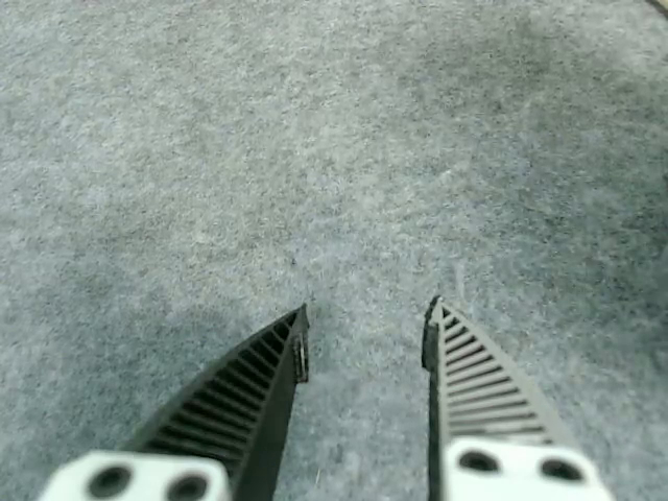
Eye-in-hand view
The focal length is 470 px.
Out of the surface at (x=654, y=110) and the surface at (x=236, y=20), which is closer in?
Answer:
Going with the surface at (x=654, y=110).
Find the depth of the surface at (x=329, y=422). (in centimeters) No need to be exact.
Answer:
The depth is 16 centimetres.
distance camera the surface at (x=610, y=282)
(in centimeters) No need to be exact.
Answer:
Its depth is about 17 centimetres.
